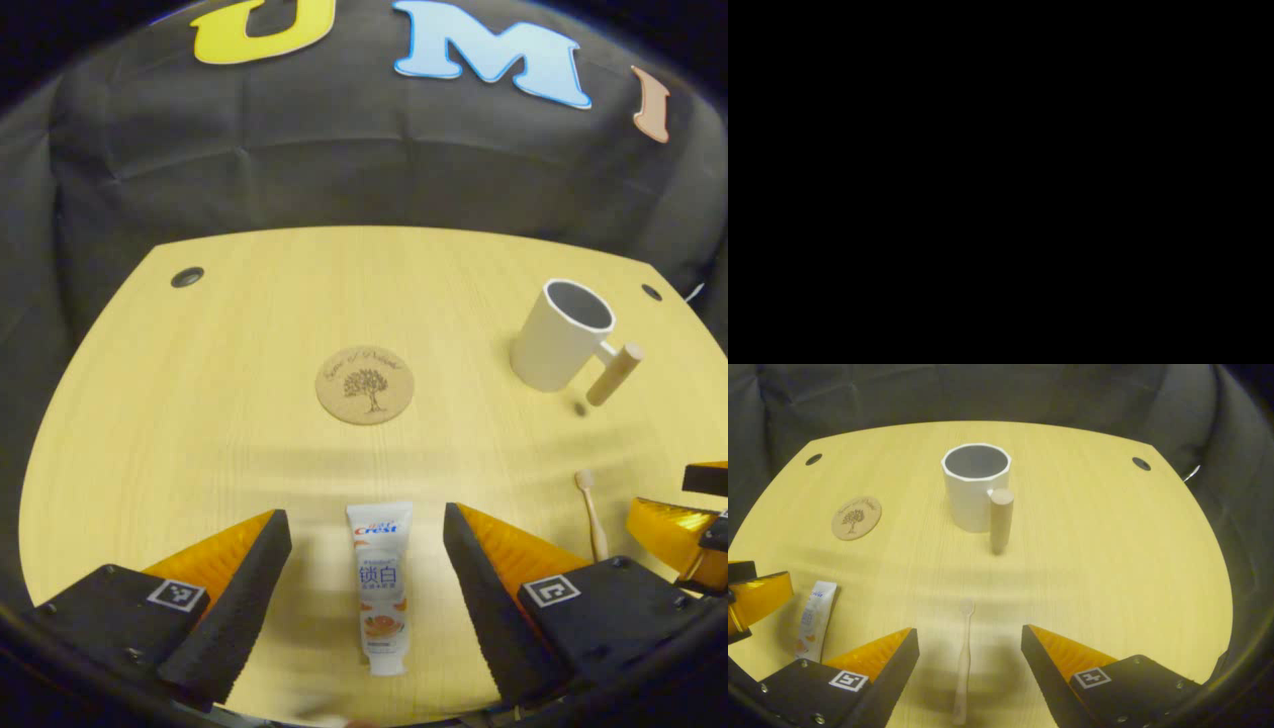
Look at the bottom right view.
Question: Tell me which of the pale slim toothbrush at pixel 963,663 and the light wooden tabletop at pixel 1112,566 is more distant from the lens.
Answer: The light wooden tabletop is further.

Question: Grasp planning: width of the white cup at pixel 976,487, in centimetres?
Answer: 6.7 centimeters

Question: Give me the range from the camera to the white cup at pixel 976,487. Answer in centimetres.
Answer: 22.4 centimeters or so.

